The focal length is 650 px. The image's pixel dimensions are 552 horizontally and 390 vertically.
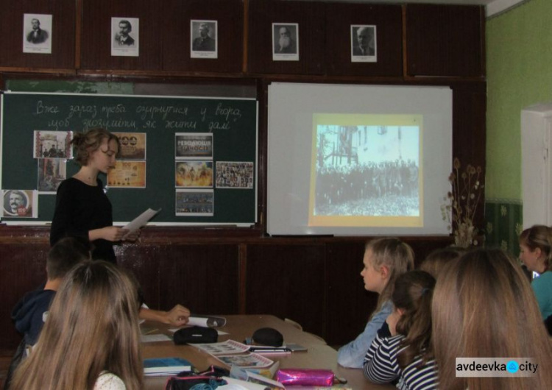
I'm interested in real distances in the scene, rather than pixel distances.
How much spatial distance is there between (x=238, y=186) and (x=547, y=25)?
2599mm

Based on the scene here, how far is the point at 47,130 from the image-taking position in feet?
16.6

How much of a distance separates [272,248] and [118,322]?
12.1 feet

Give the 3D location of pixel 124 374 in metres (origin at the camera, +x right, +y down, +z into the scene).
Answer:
(-0.36, 0.43, 1.55)

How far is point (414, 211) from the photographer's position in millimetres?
5441

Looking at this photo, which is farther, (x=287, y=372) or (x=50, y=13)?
(x=50, y=13)

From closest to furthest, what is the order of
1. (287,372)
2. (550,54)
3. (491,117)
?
(287,372) < (550,54) < (491,117)

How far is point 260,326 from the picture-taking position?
3139 millimetres

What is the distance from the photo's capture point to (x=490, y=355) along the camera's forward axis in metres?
1.36

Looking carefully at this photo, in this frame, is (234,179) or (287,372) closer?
(287,372)

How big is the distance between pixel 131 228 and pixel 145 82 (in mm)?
1952

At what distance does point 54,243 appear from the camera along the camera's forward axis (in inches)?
136

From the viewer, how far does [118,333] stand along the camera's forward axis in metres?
1.55

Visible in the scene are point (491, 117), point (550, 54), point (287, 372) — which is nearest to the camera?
point (287, 372)

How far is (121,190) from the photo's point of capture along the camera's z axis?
203 inches

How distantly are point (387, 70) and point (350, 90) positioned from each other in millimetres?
350

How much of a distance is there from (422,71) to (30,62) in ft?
10.3

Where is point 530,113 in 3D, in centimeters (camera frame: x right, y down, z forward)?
(192, -62, 493)

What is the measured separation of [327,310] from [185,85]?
7.12 feet

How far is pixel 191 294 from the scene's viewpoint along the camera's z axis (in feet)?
16.9

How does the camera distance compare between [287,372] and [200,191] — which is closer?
[287,372]

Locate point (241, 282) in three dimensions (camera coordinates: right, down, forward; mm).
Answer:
(-279, 702, 5199)

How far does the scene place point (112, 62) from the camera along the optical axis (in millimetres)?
5090
